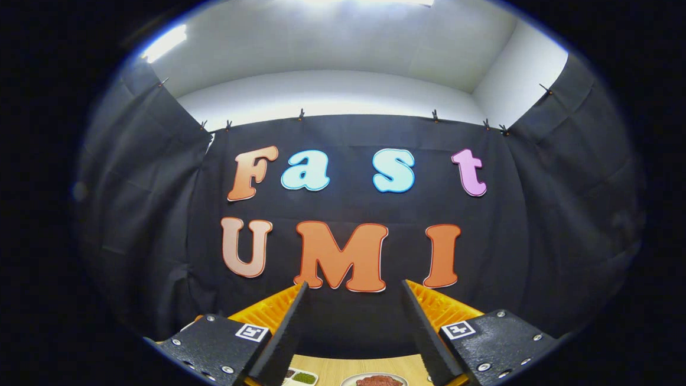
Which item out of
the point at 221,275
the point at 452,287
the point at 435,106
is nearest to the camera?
the point at 452,287

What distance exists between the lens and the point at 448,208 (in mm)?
695

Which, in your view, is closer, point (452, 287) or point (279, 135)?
point (452, 287)

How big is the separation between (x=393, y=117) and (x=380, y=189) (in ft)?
1.466

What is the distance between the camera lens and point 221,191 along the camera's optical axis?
0.840 metres

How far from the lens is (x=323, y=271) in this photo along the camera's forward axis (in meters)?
0.665

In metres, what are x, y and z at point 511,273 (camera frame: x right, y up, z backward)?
(0.783, -0.420, -0.560)

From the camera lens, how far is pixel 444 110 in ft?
3.671

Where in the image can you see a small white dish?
(301, 378)

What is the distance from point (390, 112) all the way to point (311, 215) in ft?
2.835

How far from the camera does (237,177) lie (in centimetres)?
84.0

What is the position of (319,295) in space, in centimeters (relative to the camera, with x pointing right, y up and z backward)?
(-9.7, -44.3, -63.7)

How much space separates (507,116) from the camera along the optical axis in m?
0.927

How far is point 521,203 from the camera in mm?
637

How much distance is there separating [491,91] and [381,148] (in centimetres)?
135.3

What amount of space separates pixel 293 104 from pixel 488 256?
1451 millimetres

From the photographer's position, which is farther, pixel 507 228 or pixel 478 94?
pixel 478 94

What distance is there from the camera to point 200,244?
2.483 feet
